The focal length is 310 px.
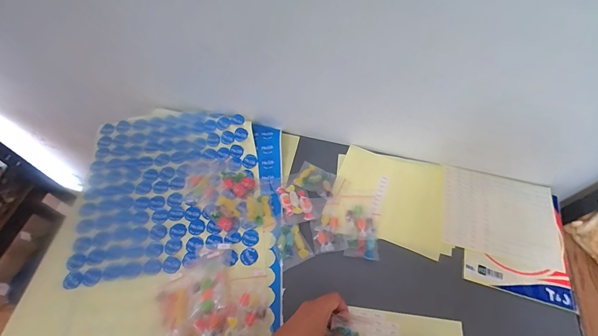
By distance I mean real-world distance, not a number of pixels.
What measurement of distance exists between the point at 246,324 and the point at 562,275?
49.8 cm

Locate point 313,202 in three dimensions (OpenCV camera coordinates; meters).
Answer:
(0.025, 0.061, 0.549)

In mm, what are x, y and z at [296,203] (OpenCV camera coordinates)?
(-4, 63, 542)

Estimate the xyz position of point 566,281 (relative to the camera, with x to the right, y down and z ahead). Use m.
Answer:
(0.421, 0.179, 0.489)

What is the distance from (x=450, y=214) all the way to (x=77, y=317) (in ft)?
1.97

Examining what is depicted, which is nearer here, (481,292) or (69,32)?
(481,292)

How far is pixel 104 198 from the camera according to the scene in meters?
0.53

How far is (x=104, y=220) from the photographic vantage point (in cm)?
51.0

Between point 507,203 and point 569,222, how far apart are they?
4.22 inches

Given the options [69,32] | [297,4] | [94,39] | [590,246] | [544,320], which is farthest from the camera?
[297,4]

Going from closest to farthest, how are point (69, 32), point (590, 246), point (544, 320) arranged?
point (544, 320) < point (590, 246) < point (69, 32)

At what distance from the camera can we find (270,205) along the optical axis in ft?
1.78

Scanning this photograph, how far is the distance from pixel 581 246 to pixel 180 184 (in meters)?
0.71

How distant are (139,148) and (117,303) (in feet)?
0.88

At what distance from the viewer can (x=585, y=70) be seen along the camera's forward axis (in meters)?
0.52

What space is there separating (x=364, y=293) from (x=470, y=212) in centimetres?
23.6

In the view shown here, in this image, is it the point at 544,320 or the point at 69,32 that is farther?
the point at 69,32

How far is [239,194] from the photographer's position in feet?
1.81

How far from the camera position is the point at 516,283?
0.49m

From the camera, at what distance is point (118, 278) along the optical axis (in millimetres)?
476

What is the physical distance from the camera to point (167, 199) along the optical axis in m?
0.54

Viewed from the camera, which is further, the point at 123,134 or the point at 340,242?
the point at 123,134

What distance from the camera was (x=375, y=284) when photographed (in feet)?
1.61
